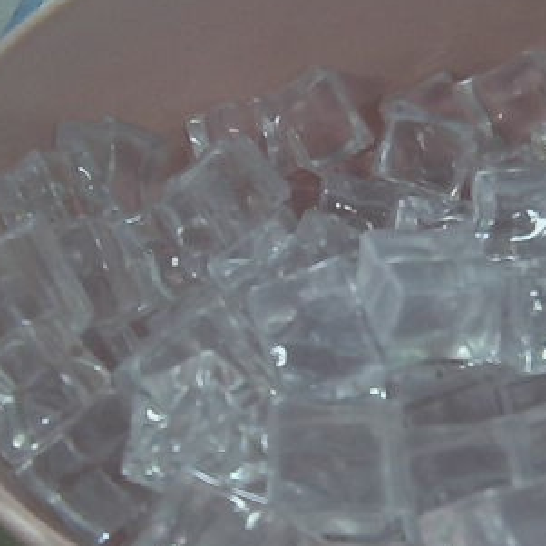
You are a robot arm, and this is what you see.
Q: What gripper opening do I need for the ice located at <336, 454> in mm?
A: The width across the ice located at <336, 454> works out to 23 mm.
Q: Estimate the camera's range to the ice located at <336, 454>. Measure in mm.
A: Relative to the camera, the ice located at <336, 454> sits at a depth of 147 mm.
